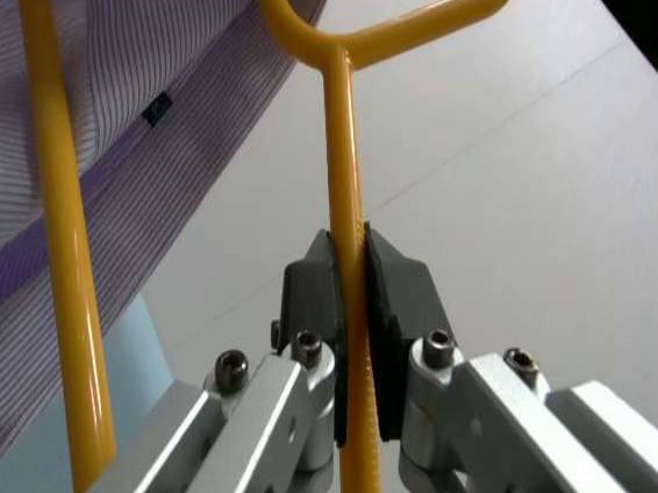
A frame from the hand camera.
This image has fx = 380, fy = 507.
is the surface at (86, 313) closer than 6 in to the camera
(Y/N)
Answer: Y
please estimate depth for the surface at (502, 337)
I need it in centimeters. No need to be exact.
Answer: 66 cm
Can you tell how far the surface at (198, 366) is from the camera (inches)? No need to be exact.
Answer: 23 in
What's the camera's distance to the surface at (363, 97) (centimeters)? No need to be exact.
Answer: 78 cm
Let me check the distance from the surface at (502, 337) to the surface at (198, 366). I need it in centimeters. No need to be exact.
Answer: 51 cm
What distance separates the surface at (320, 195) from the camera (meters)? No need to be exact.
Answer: 0.72 m
